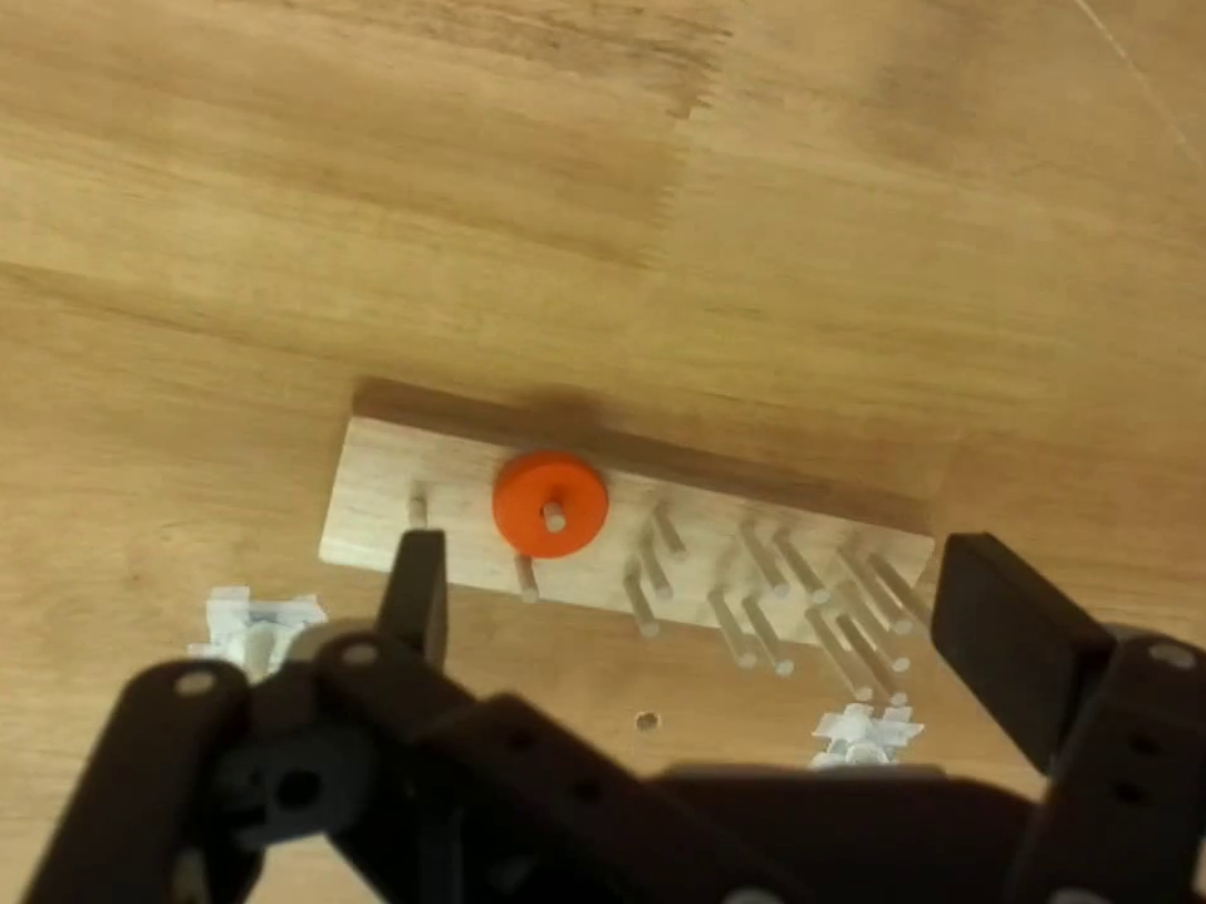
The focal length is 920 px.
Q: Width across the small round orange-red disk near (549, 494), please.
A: Just about 1.4 inches.
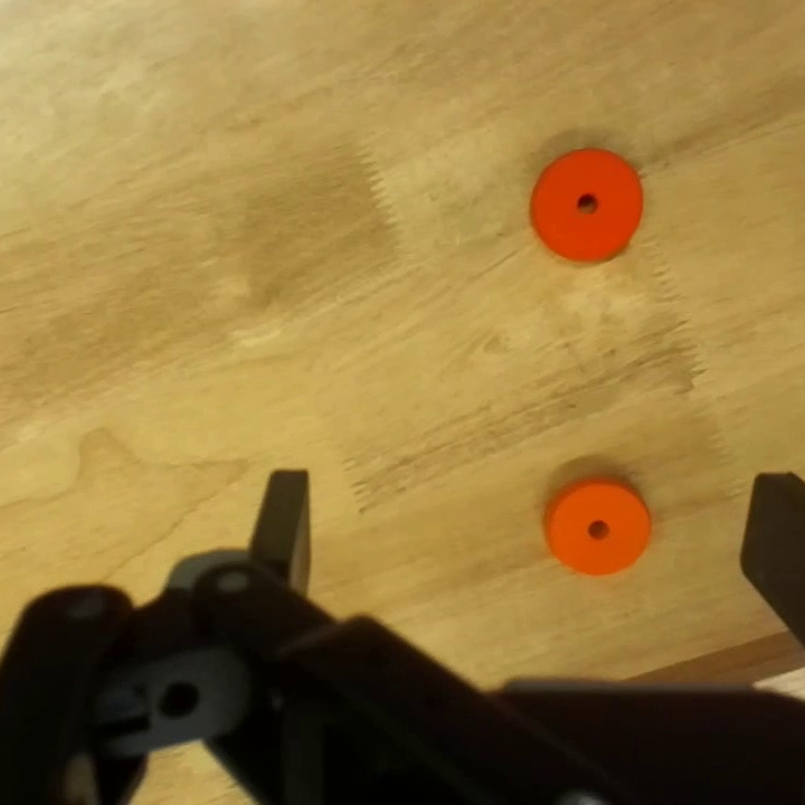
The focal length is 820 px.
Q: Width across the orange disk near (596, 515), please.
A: Just about 1.4 inches.
